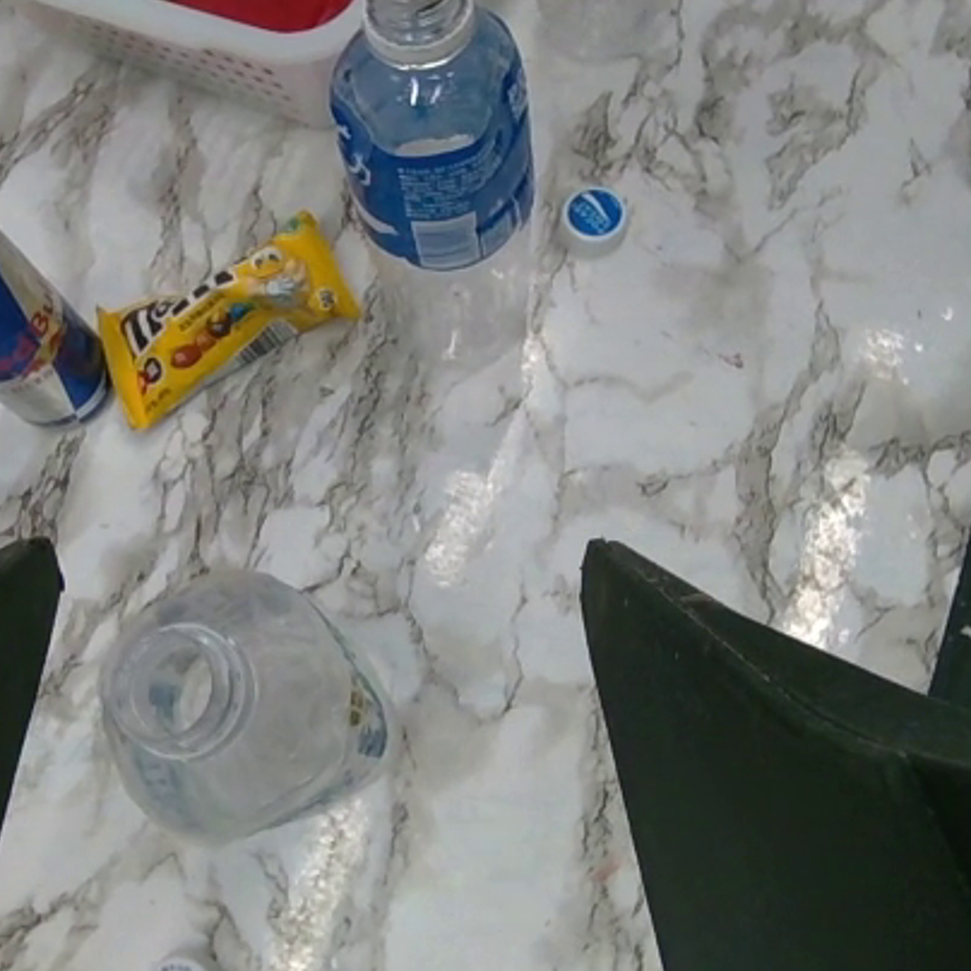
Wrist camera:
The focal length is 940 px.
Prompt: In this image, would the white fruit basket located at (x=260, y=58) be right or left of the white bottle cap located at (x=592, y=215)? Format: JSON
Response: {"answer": "left"}

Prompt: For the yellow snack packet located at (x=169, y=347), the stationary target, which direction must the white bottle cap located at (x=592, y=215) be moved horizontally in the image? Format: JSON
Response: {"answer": "left"}

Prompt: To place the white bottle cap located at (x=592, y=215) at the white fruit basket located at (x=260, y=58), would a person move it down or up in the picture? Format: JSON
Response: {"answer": "up"}

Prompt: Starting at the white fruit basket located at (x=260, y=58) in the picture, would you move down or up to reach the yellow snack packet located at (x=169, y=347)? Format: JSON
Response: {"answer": "down"}

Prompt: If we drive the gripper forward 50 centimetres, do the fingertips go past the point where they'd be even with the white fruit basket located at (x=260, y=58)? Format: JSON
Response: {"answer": true}

